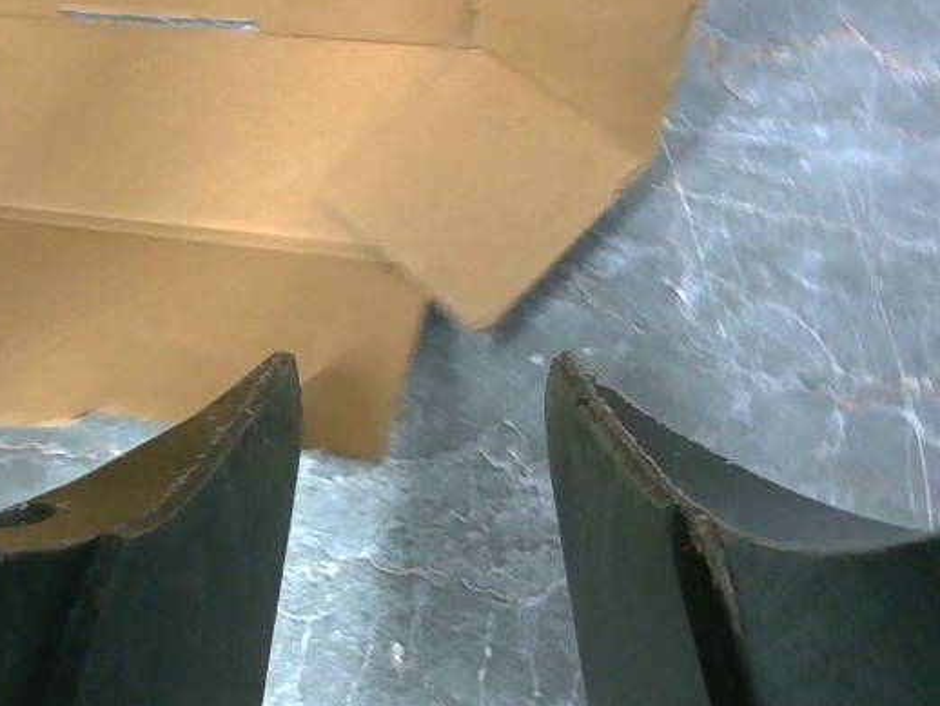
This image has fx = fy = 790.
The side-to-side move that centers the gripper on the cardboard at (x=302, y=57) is 3.3 centimetres to the left.
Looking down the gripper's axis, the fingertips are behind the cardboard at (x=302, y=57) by 10.0 centimetres.
